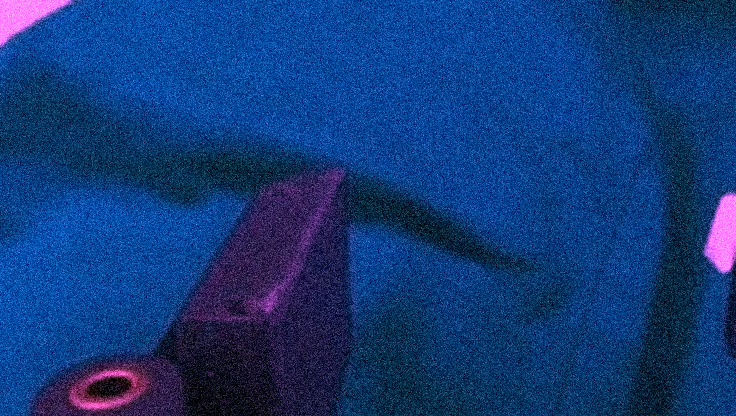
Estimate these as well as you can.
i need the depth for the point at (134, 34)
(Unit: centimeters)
The camera is 12.3 centimetres from the point at (134, 34).
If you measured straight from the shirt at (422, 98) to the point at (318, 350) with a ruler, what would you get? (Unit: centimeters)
Around 5.0 centimetres, point to point.
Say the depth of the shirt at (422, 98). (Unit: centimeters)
Approximately 12.0 centimetres.
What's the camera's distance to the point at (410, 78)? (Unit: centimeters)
I'd estimate 12.1 centimetres.
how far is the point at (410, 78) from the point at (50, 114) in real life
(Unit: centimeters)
It's about 4.9 centimetres.
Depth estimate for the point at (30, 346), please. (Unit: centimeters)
The point at (30, 346) sits about 11.5 centimetres away.
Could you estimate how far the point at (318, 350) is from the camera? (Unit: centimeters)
It's about 8.0 centimetres away.
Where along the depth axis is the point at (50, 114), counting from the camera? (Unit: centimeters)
Its depth is about 12.2 centimetres.
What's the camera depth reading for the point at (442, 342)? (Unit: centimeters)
Roughly 11.1 centimetres.
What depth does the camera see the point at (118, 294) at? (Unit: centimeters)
I'd say 11.6 centimetres.
